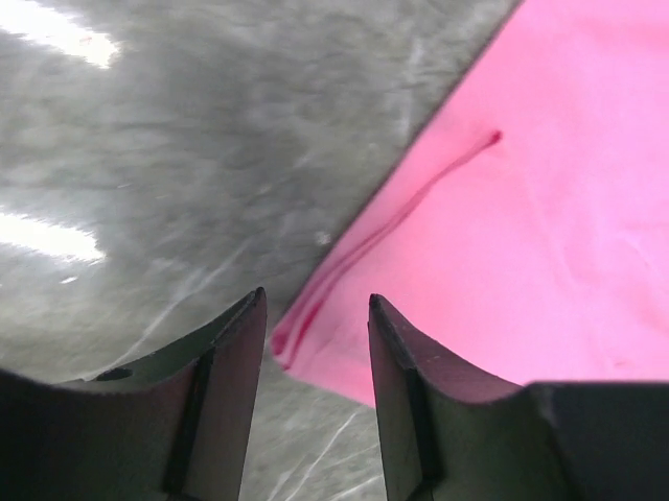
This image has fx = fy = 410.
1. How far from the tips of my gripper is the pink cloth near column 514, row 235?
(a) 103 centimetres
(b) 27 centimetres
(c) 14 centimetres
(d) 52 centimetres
c
